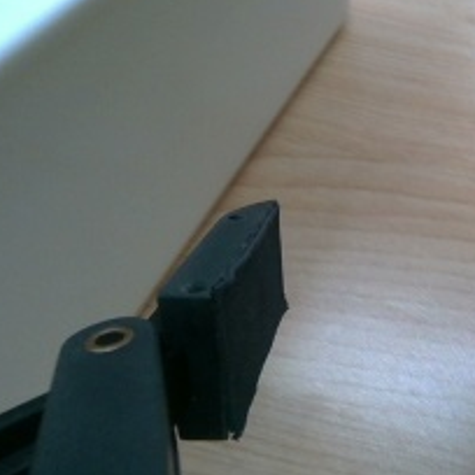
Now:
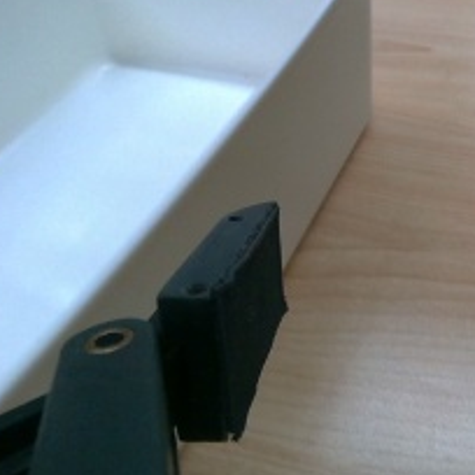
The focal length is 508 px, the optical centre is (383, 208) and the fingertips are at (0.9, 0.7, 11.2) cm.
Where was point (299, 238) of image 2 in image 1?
[254, 143]
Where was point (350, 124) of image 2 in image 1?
[321, 26]
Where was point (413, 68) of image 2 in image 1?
out of view
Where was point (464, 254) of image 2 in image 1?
[445, 169]
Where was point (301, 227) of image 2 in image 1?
[258, 131]
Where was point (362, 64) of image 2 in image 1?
out of view
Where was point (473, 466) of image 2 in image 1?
[441, 401]
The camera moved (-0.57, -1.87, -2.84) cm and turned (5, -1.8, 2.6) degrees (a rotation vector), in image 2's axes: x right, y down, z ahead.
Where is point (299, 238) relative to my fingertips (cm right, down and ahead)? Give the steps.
Match in image 1: (254, 143)
Lens distortion: small
With the camera's turn undone = (254, 143) rotated by (-5, 1.8, -2.6) degrees = (270, 193)
Parallax in y = 193 − 238 = -45 px
Pixels from centre = 193 − 208 = -15 px
Depth = (focal length × move down − pixels from centre × move ahead) ÷ parallax = (508 × (-1.87) − (-15) × (-2.84)) ÷ (-45) = (-949.96 − 42.6) ÷ (-45) = -992.56 ÷ (-45) = 22.1 cm
Right of the camera = (x − centre x) × depth ÷ focal length = (299 − 383) × 22.1 ÷ 508 = -3.7 cm
Down from the camera = (y − centre y) × depth ÷ focal length = (238 − 208) × 22.1 ÷ 508 = 1.3 cm
From the fingertips = (right, down, depth) − fingertips = (-3.7, 1.3, 22.1) − (0.9, 0.7, 11.2) = (-4.6, 0.6, 10.9) cm
Would closing now pinch that exact spot? no
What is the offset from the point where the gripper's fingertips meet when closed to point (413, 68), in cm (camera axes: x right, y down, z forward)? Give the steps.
Match in image 1: out of view, so can't triangulate
Depth ≈ 29.9 cm
Right of the camera = (x − centre x) × depth ÷ focal length = (413 − 383) × 29.9 ÷ 508 = 1.8 cm
Down from the camera = (y − centre y) × depth ÷ focal length = (68 − 208) × 29.9 ÷ 508 = -8.2 cm
From the fingertips = (right, down, depth) − fingertips = (1.8, -8.2, 29.9) − (0.9, 0.7, 11.2) = (0.9, -8.9, 18.7) cm
Would closing now pinch that exact spot? no
